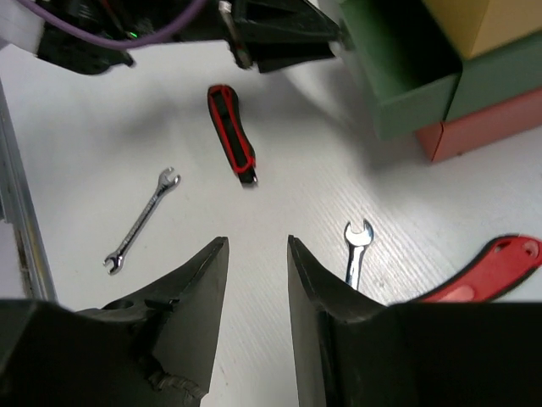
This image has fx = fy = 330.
Question: How much distance separates the camera from the orange-red bottom drawer at 491,123? Measure in inches.
Answer: 11.5 in.

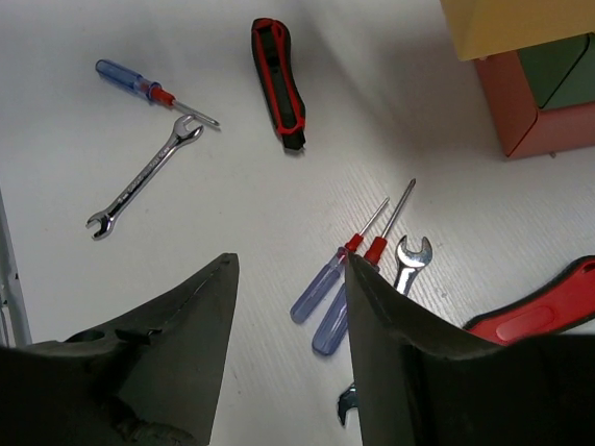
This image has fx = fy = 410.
Question: How much distance separates the camera from the orange-red drawer at 542,120? Measure in inches.
Answer: 11.2 in.

